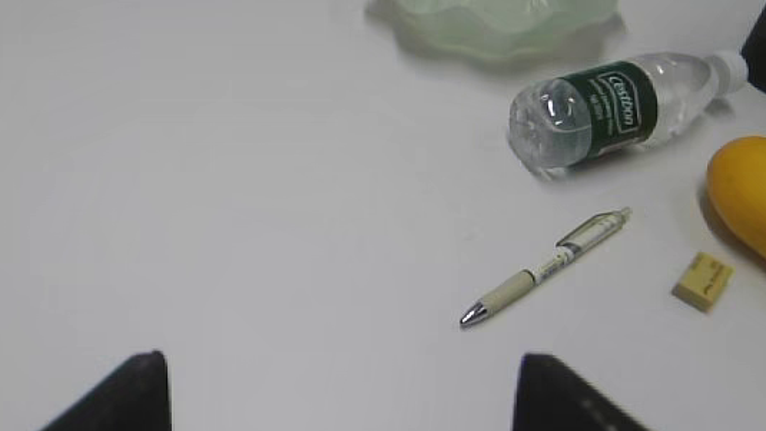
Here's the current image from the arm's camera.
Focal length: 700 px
### If the photo were rotated 180 degrees, which side of the pen at x=602, y=225 would the smooth oval yellow-orange mango at x=745, y=169 be on, left or right?
Left.

### If you index the photo as a matrix with rows counted from the top, does the pen at x=602, y=225 sit in a later row than the bottle at x=576, y=118?
Yes.

### If the gripper shifted slightly right, as seen from its camera, would its distance to the eraser at x=700, y=287 become smaller or larger?
Smaller.

### After turning this image a quarter turn counterclockwise, is the bottle at x=576, y=118 below or above the eraser at x=700, y=287?
Below.

### With image rows numbered from the top starting at zero, is the row number of the eraser at x=700, y=287 smaller than that of the bottle at x=576, y=118?
No.

### To nudge the pen at x=602, y=225 with the gripper, which way should the gripper head, right or left, from the camera's view?
Right.

